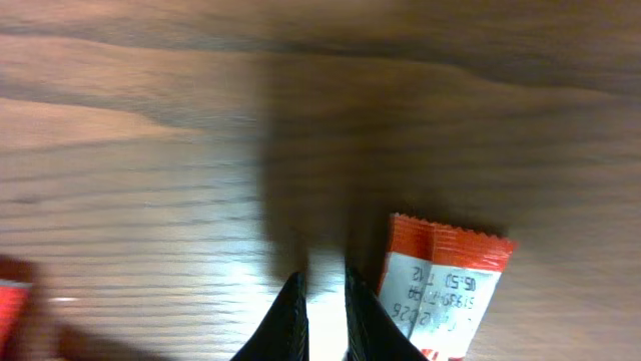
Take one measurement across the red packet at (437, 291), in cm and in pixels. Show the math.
Physical span ≈ 2.9 cm
Edge pixels: (382, 279), (488, 303)
Span in pixels = √((488 - 382)² + (303 - 279)²) = 109 px
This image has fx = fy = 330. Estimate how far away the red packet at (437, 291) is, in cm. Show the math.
Distance from the camera = focal length · physical span / span in pixels = 330 · 2.9 / 109 = 8.8 cm
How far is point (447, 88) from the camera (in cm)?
8.0
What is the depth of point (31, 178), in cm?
9.9
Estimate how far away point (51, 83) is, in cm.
9.1
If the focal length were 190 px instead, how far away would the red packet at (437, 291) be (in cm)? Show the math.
Distance from the camera = focal length · physical span / span in pixels = 190 · 2.9 / 109 = 5.1 cm
